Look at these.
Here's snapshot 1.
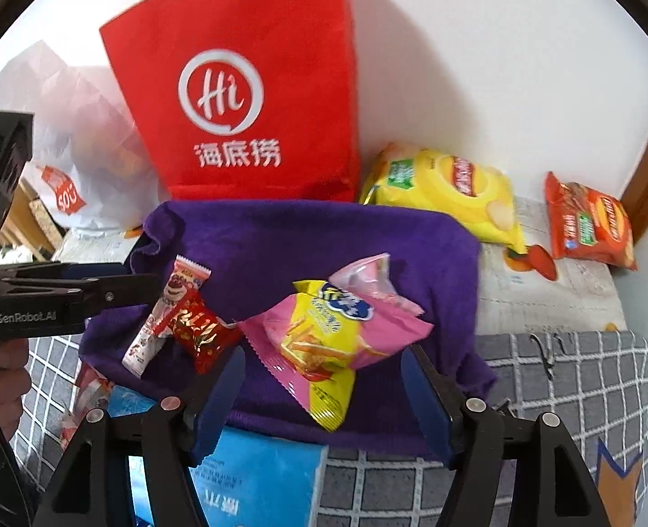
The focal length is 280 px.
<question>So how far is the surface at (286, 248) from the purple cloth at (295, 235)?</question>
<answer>The Euclidean distance from the surface at (286, 248) to the purple cloth at (295, 235) measures 1.8 cm.</answer>
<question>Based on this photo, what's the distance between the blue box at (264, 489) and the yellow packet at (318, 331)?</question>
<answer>The blue box at (264, 489) and the yellow packet at (318, 331) sit about 9.7 cm from each other.</answer>
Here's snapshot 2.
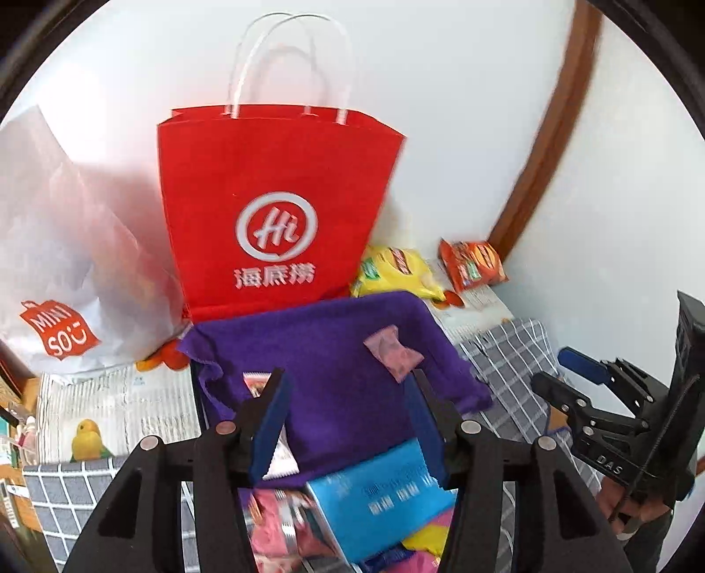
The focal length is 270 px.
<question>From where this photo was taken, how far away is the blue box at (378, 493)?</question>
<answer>The distance from the camera to the blue box at (378, 493) is 19.3 cm.</answer>
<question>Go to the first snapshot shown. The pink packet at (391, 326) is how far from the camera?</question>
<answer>Relative to the camera, the pink packet at (391, 326) sits at a depth of 16.6 cm.</answer>
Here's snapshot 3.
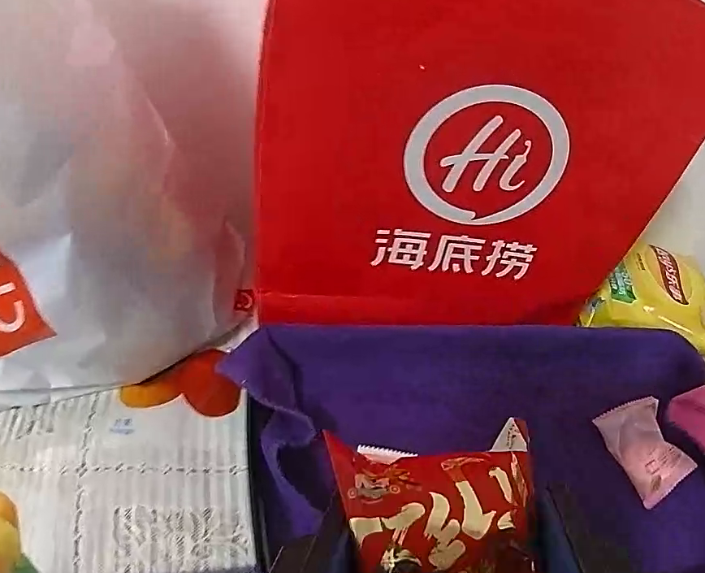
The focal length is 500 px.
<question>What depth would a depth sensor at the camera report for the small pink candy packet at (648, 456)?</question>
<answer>The estimated depth of the small pink candy packet at (648, 456) from the camera is 27.1 cm.</answer>
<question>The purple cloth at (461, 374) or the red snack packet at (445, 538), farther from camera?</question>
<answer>Of the purple cloth at (461, 374) and the red snack packet at (445, 538), the more remote from the camera is the purple cloth.</answer>
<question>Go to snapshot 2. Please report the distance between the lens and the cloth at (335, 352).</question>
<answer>The photo places the cloth at (335, 352) at a depth of 35.6 cm.</answer>
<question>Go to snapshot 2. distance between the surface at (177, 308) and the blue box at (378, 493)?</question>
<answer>The distance separating the surface at (177, 308) and the blue box at (378, 493) is roughly 32.4 cm.</answer>
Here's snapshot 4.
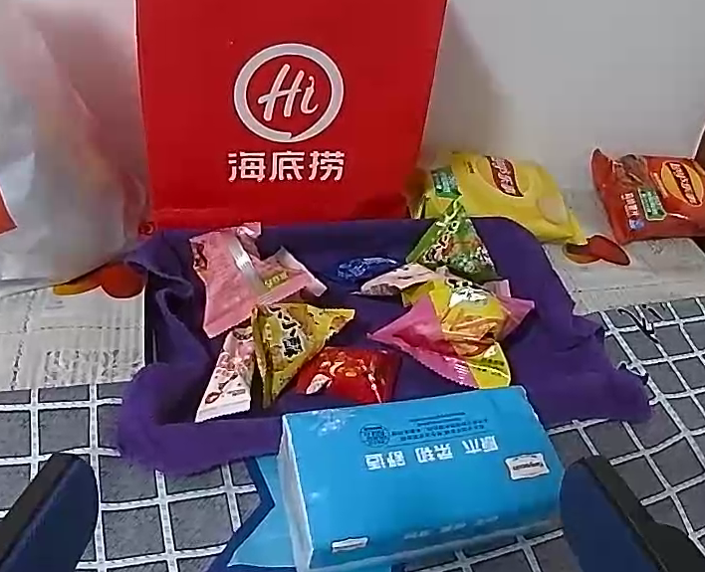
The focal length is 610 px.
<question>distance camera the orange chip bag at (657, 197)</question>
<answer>The orange chip bag at (657, 197) appears at a camera distance of 64.4 cm.</answer>
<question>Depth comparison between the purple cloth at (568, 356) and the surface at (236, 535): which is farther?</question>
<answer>Between the purple cloth at (568, 356) and the surface at (236, 535), the more distant from the lens is the purple cloth at (568, 356).</answer>
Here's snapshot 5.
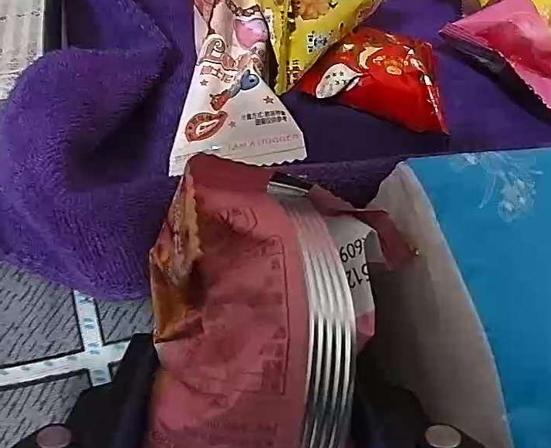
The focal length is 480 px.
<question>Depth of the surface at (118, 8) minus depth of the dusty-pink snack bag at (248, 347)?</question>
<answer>The front-to-back separation from the dusty-pink snack bag at (248, 347) back to the surface at (118, 8) is 7.3 cm.</answer>
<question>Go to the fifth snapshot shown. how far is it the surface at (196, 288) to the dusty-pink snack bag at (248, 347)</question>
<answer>The Euclidean distance from the surface at (196, 288) to the dusty-pink snack bag at (248, 347) measures 1.7 cm.</answer>
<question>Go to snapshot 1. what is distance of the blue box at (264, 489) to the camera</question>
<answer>The photo places the blue box at (264, 489) at a depth of 10.6 cm.</answer>
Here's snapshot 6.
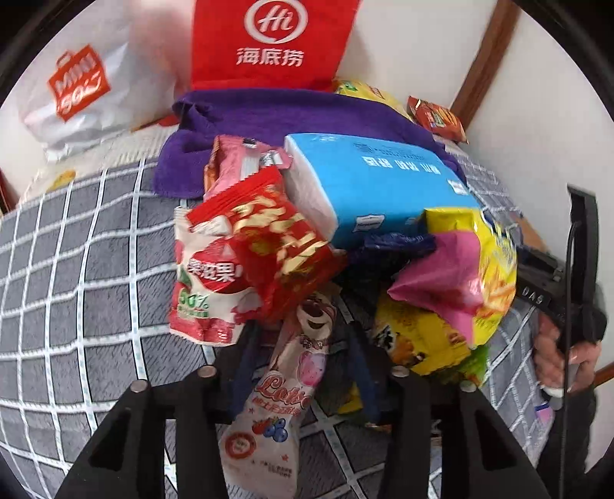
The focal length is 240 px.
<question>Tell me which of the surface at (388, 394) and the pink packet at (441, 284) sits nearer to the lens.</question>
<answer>Depth-wise, of the surface at (388, 394) and the pink packet at (441, 284), the nearer is the surface at (388, 394).</answer>
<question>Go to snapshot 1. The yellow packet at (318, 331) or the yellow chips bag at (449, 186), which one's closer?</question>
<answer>Of the yellow chips bag at (449, 186) and the yellow packet at (318, 331), the shallower in depth is the yellow packet.</answer>
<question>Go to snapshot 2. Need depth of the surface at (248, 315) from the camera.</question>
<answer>The surface at (248, 315) sits 32.7 cm from the camera.</answer>
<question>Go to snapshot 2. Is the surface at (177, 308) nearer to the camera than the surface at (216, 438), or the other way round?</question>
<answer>When the surface at (216, 438) and the surface at (177, 308) are compared by distance to the camera, the closer is the surface at (216, 438).</answer>
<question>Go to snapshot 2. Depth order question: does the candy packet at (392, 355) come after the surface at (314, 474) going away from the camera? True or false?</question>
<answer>true</answer>
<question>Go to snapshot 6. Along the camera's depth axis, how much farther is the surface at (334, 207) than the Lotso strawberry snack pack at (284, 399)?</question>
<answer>The front-to-back separation from the Lotso strawberry snack pack at (284, 399) back to the surface at (334, 207) is 2.1 cm.</answer>
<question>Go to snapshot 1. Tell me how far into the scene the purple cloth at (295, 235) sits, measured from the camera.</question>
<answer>From the lens, the purple cloth at (295, 235) is about 28.4 cm away.</answer>
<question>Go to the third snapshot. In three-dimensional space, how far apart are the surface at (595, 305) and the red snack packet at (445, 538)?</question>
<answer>The segment joining the surface at (595, 305) and the red snack packet at (445, 538) has a length of 30.9 cm.</answer>
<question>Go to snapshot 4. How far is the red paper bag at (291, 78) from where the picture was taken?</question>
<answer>The z-distance from the camera to the red paper bag at (291, 78) is 44.4 cm.</answer>
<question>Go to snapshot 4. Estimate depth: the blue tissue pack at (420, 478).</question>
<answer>The blue tissue pack at (420, 478) lies at roughly 31.8 cm from the camera.</answer>
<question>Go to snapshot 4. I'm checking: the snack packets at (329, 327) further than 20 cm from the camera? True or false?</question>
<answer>true</answer>
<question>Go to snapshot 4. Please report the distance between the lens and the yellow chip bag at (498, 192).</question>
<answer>Relative to the camera, the yellow chip bag at (498, 192) sits at a depth of 59.3 cm.</answer>
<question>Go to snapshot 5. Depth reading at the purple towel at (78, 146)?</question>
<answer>In camera coordinates, the purple towel at (78, 146) has a depth of 11.1 cm.</answer>
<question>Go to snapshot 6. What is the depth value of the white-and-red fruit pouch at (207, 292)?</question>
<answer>The depth of the white-and-red fruit pouch at (207, 292) is 9.3 cm.</answer>
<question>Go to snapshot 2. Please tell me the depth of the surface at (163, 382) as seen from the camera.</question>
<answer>As far as I can tell, the surface at (163, 382) is 26.8 cm from the camera.</answer>
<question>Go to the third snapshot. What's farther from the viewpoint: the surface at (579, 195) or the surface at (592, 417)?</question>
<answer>Comparing how far the surface at (579, 195) and the surface at (592, 417) are from the camera, the farther is the surface at (592, 417).</answer>
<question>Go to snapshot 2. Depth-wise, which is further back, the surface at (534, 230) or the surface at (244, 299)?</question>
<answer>Out of the surface at (534, 230) and the surface at (244, 299), the one further from the camera is the surface at (534, 230).</answer>
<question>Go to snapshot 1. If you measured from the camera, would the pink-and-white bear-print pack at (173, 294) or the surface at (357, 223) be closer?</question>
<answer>For the pink-and-white bear-print pack at (173, 294) versus the surface at (357, 223), closer to the camera is the pink-and-white bear-print pack at (173, 294).</answer>
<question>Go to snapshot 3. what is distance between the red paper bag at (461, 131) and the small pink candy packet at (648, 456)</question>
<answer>The actual distance between the red paper bag at (461, 131) and the small pink candy packet at (648, 456) is close to 23.6 cm.</answer>
